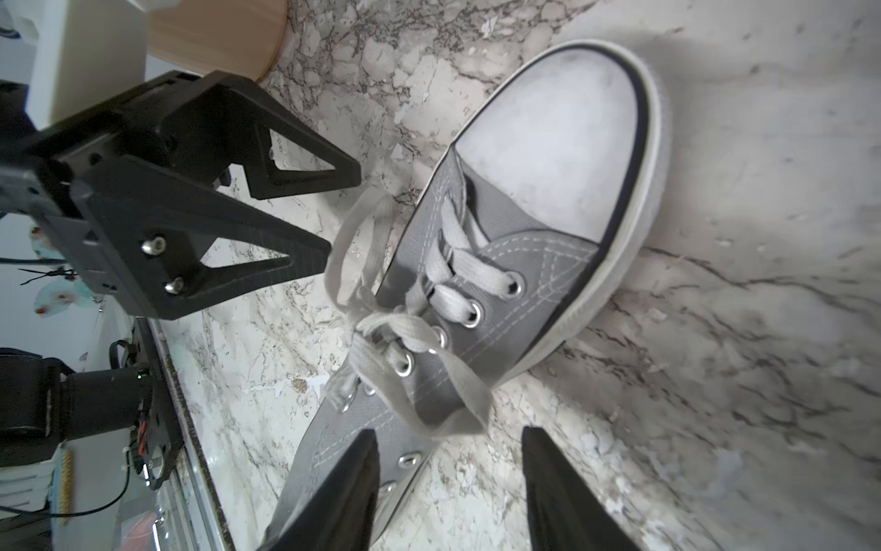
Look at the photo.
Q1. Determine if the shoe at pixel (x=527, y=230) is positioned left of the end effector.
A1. no

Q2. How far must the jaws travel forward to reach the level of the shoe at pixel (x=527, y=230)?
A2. 32mm or so.

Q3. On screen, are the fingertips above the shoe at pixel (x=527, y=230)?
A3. No.

